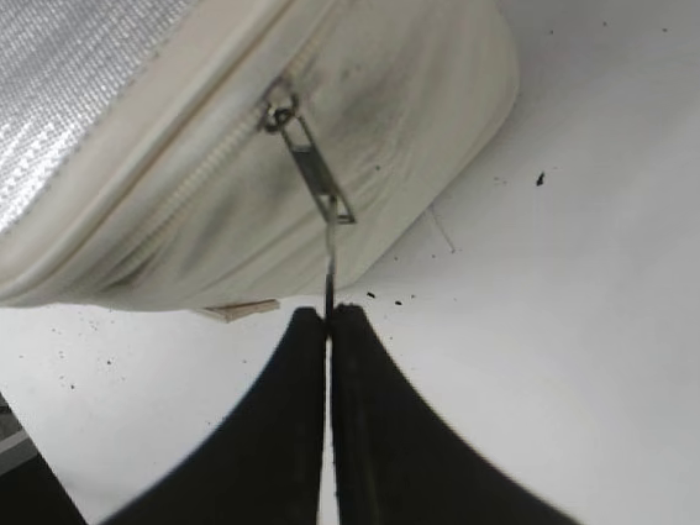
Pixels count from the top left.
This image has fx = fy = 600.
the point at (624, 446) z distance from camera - 0.19 meters
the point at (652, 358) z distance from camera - 0.19 meters
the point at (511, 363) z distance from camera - 0.21 meters
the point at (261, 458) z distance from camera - 0.07 meters
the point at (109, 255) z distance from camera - 0.11 meters
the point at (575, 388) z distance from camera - 0.20 meters
